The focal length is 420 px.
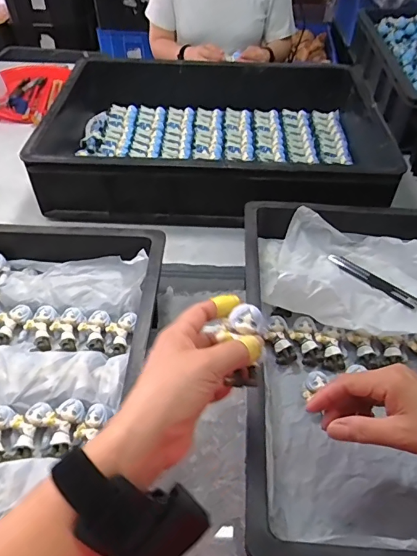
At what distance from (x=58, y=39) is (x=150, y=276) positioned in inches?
83.59

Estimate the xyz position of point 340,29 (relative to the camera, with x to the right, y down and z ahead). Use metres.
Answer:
(0.497, -0.934, 1.582)

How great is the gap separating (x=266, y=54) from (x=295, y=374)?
2.721 ft

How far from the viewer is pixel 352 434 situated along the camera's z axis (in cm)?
34.8

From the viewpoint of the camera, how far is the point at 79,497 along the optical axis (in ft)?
0.730

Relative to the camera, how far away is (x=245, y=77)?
33.34 inches

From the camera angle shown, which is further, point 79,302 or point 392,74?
point 392,74

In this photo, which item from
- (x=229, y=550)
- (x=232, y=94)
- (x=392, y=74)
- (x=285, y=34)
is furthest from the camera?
(x=285, y=34)

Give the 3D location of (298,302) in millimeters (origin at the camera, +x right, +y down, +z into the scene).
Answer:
(109, 29, 513)

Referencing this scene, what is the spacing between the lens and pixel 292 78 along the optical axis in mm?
825

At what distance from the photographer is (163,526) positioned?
268 mm

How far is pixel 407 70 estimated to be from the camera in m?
0.836

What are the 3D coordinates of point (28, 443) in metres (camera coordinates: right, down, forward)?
(-0.184, 0.169, 0.432)

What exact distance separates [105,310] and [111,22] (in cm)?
189.1

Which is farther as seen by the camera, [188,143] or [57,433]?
[188,143]

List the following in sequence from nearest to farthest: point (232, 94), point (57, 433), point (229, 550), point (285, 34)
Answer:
point (229, 550)
point (57, 433)
point (232, 94)
point (285, 34)

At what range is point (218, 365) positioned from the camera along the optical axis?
27.0 centimetres

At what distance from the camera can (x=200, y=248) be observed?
0.683m

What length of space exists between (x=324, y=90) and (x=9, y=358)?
72.7 cm

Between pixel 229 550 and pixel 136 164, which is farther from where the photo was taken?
pixel 136 164

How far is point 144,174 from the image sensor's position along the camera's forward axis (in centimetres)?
65.6

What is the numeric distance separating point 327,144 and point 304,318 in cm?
41.1

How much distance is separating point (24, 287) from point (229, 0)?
0.940m
